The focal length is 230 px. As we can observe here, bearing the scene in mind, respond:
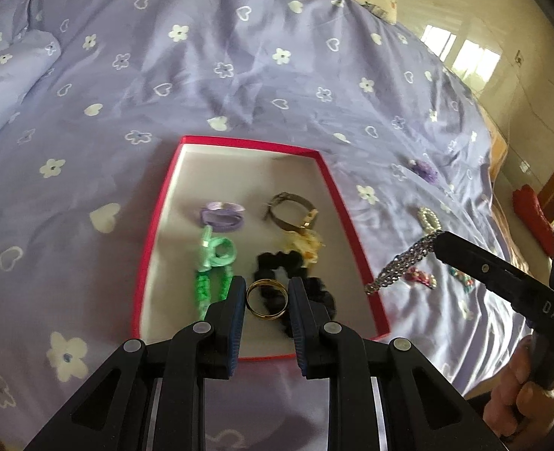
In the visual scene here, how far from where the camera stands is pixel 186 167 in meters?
0.29

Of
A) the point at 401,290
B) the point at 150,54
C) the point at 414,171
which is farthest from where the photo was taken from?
the point at 414,171

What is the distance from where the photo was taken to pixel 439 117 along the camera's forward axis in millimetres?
546

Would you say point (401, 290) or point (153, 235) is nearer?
point (153, 235)

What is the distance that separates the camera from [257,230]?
25.5 centimetres

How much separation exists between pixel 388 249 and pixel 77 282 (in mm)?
365

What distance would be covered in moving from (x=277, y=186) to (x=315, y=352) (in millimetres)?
261

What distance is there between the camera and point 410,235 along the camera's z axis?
1.095ft

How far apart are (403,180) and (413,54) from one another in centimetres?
47.0

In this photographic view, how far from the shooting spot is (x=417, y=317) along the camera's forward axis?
8.87 inches

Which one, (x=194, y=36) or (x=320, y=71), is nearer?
(x=194, y=36)

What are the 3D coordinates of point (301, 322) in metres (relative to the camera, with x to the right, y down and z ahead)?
(0.010, 0.037, 0.084)

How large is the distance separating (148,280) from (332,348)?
0.540 ft

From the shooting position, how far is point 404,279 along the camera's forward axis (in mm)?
268

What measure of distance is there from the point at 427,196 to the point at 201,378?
0.52m

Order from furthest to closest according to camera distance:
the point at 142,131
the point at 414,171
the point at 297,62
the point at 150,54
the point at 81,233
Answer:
the point at 414,171
the point at 297,62
the point at 150,54
the point at 142,131
the point at 81,233

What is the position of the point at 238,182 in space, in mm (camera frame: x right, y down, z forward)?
(-50, -56, 298)

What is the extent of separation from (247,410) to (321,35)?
2.246ft

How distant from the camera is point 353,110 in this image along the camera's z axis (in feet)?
1.72

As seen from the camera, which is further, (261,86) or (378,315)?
(261,86)

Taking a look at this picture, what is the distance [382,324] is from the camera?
188 mm

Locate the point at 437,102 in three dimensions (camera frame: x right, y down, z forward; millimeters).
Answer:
(516, -385, 534)

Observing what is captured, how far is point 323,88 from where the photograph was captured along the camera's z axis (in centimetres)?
49.4
